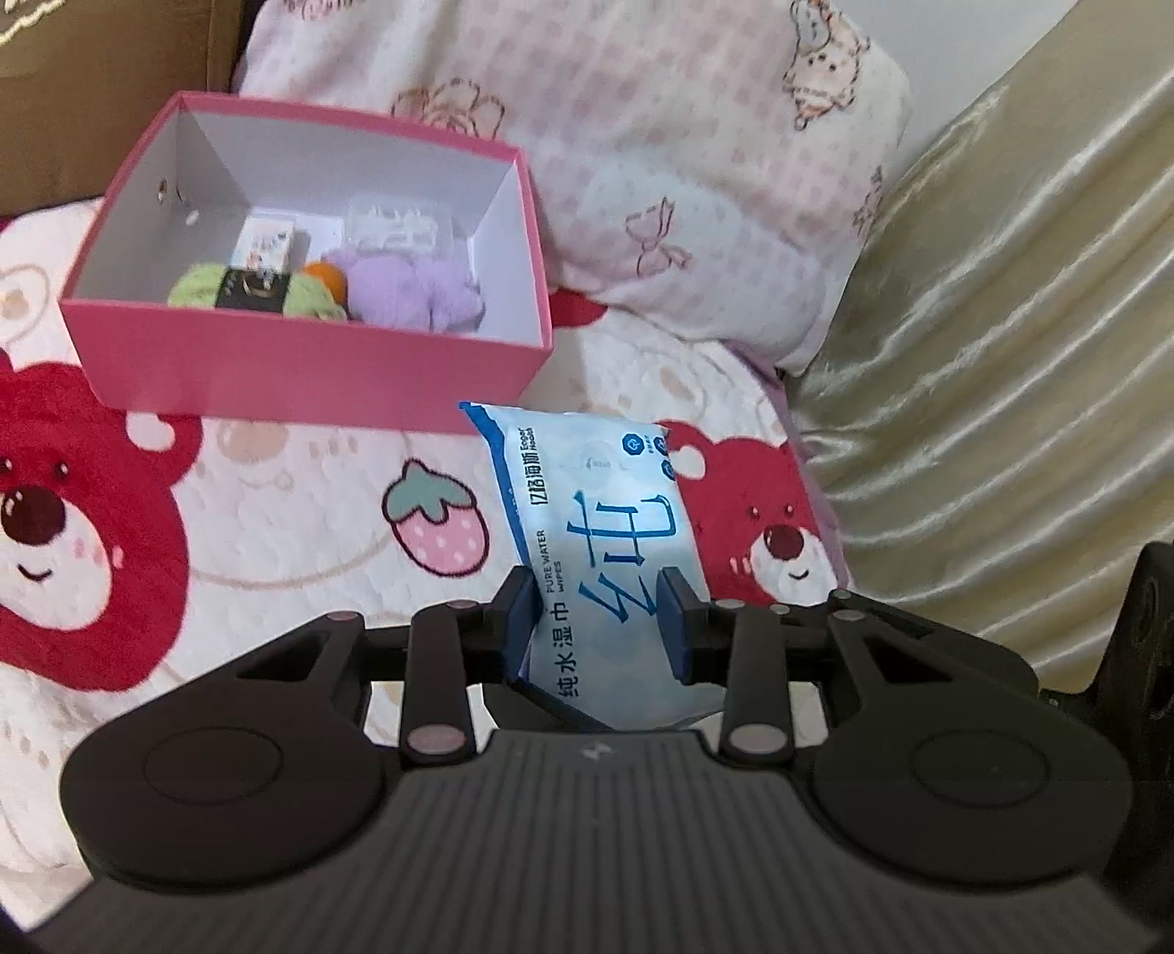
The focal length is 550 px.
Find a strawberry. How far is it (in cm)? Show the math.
Pixel: (437, 525)
Edge pixels: (388, 486), (487, 558)
Size in pixels = sqrt((487 - 388)^2 + (558 - 486)^2) = 122 px
Physical size ≈ 7.9 cm
Depth = focal length * physical size / size in pixels = 550 * 7.9 / 122 = 35.6 cm
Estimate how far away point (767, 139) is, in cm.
42.5
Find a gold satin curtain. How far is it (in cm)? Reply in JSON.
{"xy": [991, 368], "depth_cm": 63.1}
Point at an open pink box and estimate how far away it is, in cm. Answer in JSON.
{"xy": [316, 368], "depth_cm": 27.2}
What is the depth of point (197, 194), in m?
0.327
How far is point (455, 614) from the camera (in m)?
0.097
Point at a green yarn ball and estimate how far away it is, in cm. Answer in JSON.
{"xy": [250, 290], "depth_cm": 26.1}
